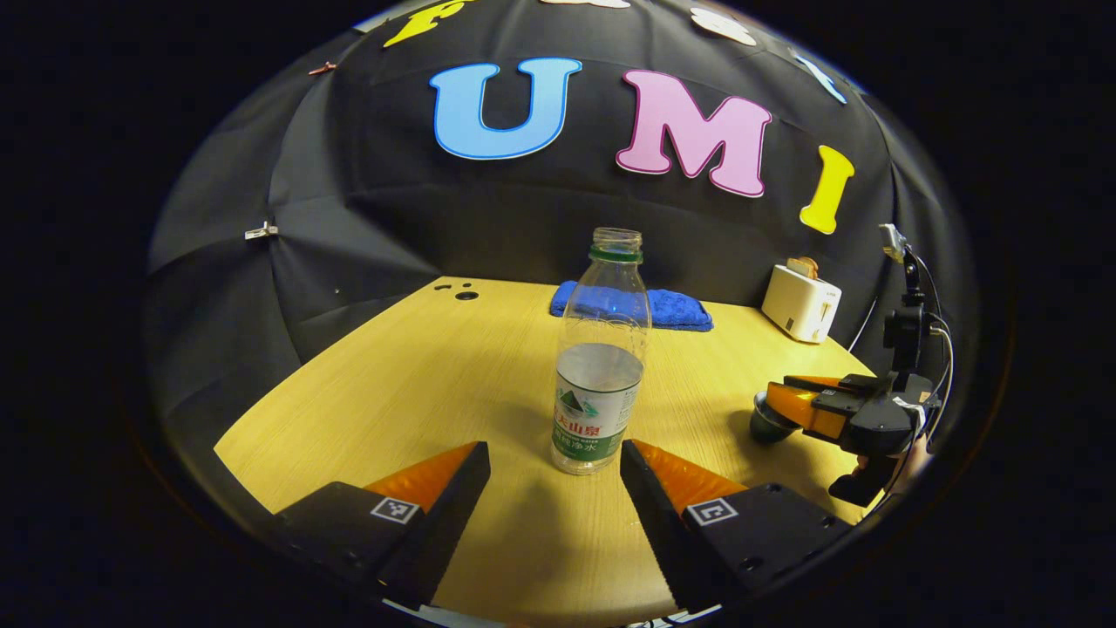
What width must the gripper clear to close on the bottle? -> roughly 5.5 centimetres
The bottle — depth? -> roughly 15.6 centimetres
